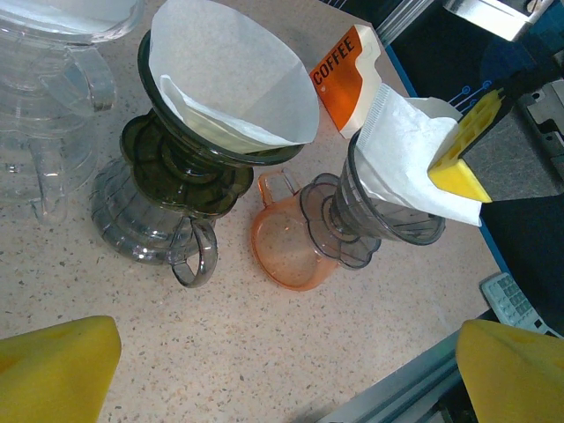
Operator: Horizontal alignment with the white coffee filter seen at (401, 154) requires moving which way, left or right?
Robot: right
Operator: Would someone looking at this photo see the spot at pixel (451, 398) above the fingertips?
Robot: no
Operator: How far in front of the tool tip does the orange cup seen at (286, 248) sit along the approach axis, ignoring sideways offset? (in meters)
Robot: 0.257 m
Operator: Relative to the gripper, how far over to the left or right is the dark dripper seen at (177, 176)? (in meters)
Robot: left by 0.077 m
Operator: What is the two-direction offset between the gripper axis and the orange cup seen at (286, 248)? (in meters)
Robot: left by 0.001 m, then down by 0.139 m
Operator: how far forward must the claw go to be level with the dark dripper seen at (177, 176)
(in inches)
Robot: 6.1 in
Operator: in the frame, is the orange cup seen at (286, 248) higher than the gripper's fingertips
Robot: yes
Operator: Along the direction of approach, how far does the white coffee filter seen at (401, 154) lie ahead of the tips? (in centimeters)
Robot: 15.2 cm
